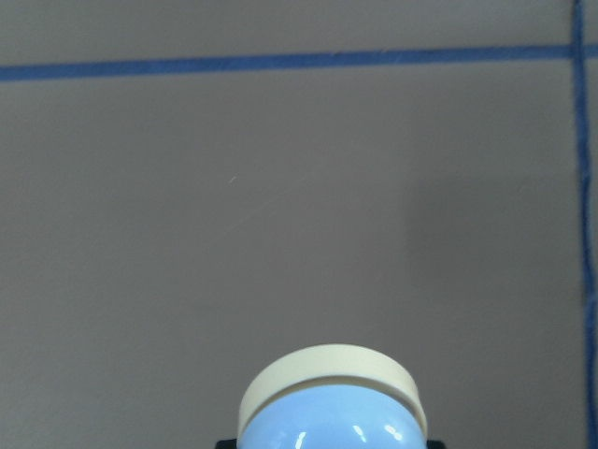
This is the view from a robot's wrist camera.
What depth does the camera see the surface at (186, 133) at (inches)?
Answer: 11.3 inches.
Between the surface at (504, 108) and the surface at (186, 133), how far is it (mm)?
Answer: 215 millimeters.
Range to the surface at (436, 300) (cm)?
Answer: 29.4 centimeters.
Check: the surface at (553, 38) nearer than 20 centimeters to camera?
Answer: No.
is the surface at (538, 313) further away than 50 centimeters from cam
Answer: No.
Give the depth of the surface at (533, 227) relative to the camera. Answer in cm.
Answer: 29.6 centimeters.
